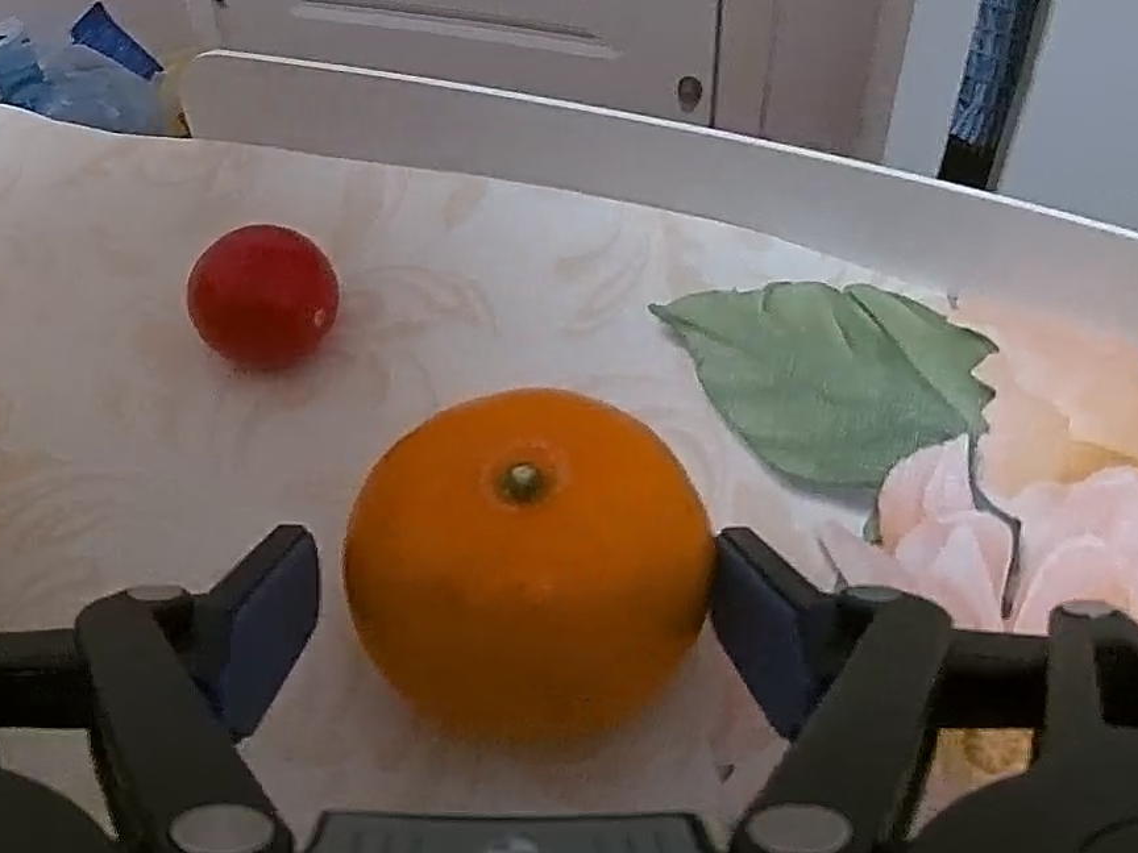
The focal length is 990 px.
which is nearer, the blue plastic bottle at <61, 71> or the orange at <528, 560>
orange
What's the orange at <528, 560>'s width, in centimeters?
5.0
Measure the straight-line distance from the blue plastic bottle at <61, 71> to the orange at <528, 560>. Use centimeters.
98.3
